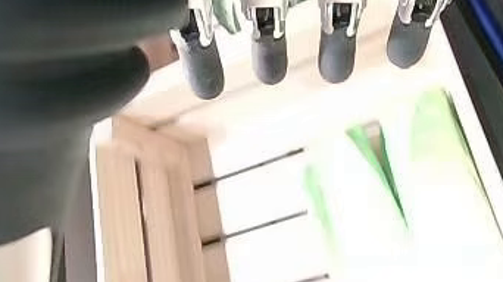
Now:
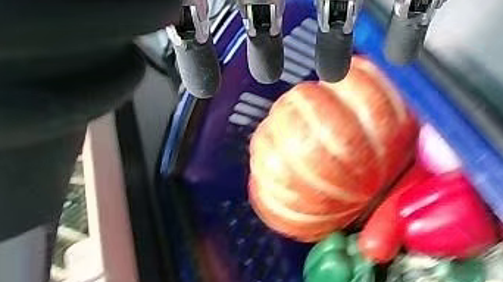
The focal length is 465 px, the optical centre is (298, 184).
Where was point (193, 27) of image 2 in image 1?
on the gripper
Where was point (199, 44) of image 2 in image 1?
on the gripper
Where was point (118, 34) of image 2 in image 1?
on the gripper
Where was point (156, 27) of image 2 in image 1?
on the gripper
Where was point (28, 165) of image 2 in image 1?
on the gripper
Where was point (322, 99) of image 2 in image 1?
out of view
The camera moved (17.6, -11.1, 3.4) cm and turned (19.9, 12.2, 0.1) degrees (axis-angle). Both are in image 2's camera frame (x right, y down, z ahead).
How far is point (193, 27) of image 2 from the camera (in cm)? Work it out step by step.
In image 1: it moves with the camera, so can't triangulate
Estimated depth ≈ 14.1 cm
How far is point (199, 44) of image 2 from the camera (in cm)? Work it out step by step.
In image 1: it moves with the camera, so can't triangulate
Estimated depth ≈ 15.0 cm
